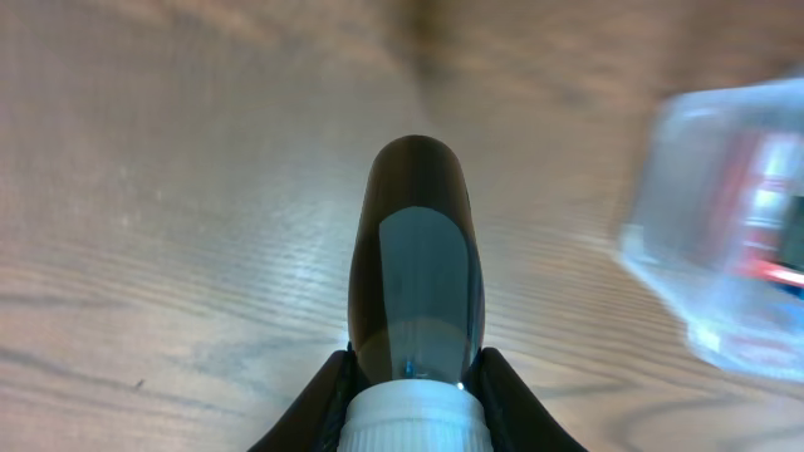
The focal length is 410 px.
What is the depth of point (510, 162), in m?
0.254
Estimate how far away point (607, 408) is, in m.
0.309
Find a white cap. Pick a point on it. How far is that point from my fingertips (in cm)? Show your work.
Where the fingertips would meet: at (401, 371), depth ≈ 9.5 cm
White cap: at (411, 414), depth ≈ 7.0 cm
Ahead = object depth - fingertip depth = 7.0 - 9.5 = -2.5 cm
Right of the fingertips ≈ 0.2 cm
Down from the fingertips ≈ -0.1 cm
Total distance = sqrt(ahead^2 + right^2 + down^2) = sqrt((-2.5)^2 + 0.2^2 + (-0.1)^2) = 2.5 cm
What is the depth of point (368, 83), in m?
0.238
